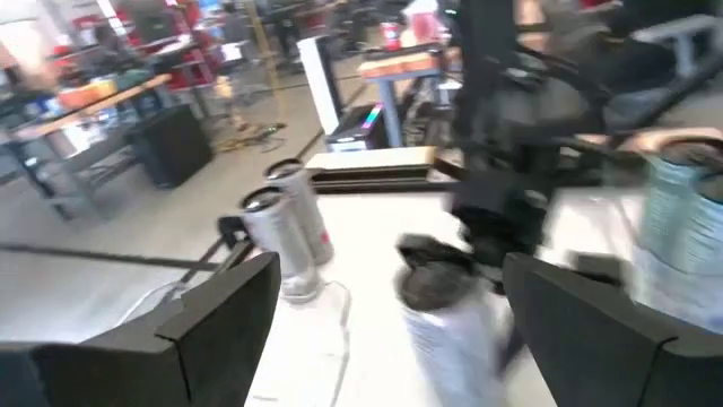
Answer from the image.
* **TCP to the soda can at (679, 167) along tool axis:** 0.19 m
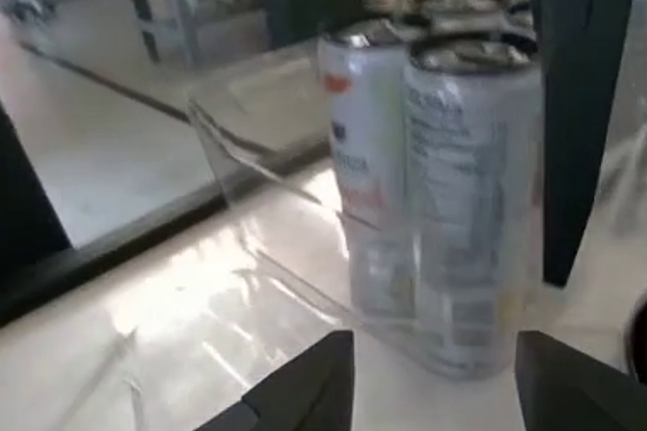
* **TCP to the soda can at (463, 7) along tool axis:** 0.19 m
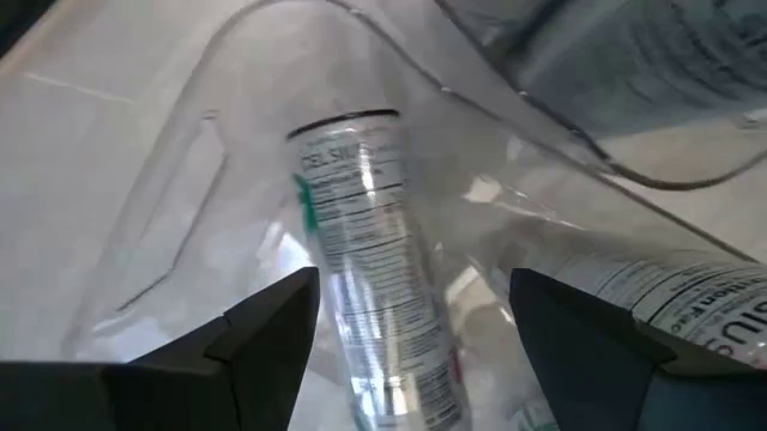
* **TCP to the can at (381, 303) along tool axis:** 0.05 m
